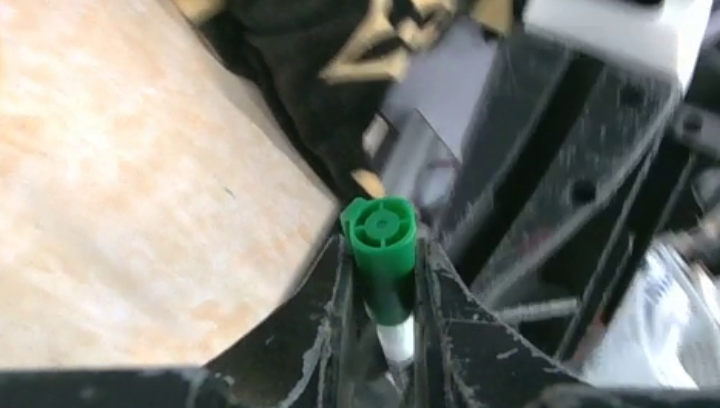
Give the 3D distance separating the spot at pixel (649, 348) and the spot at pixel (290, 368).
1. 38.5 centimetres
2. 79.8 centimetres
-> 2.
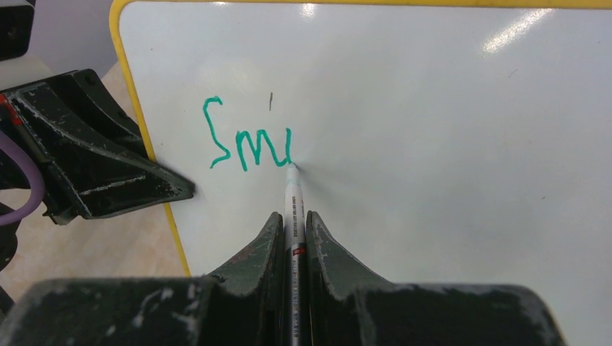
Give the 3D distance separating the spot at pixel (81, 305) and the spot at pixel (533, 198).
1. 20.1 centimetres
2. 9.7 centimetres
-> 1.
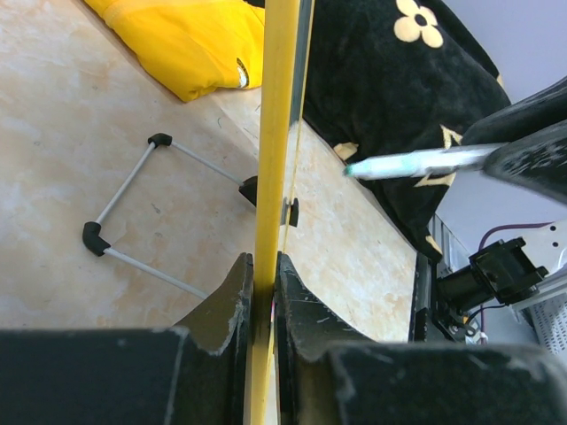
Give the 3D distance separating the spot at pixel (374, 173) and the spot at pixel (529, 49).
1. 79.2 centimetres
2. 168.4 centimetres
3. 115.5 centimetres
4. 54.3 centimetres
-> 1.
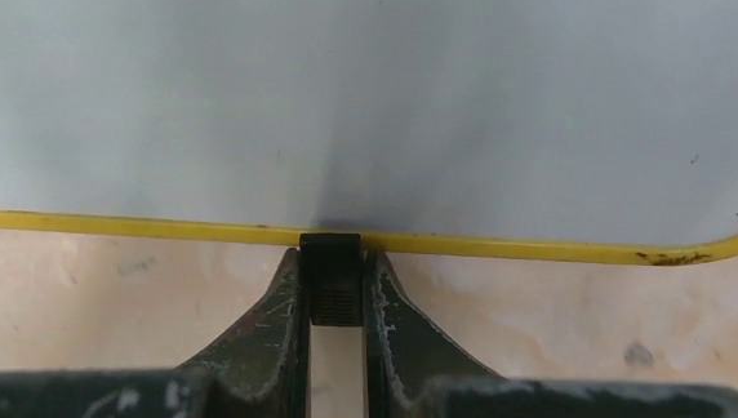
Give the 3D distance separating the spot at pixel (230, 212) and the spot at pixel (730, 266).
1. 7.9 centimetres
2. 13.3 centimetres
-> 2.
